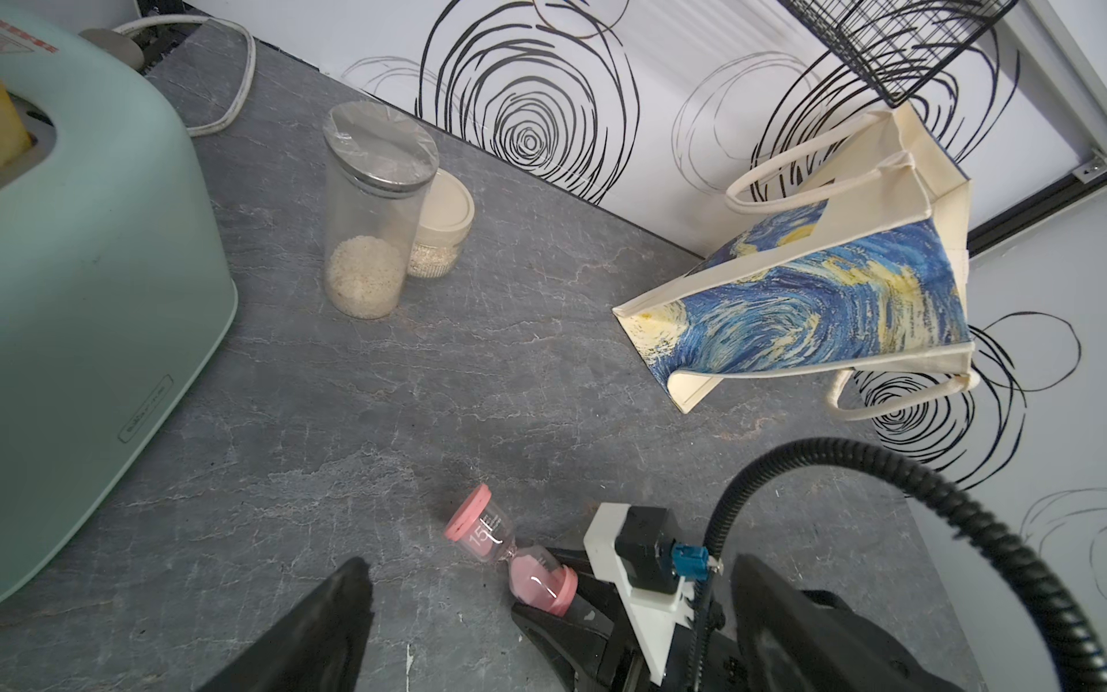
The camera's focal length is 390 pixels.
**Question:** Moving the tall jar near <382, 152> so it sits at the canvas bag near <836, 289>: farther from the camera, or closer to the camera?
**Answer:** farther

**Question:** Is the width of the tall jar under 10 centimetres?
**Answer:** yes

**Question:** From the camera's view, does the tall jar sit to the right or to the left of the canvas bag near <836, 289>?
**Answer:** left

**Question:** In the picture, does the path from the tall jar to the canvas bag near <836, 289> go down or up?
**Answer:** down

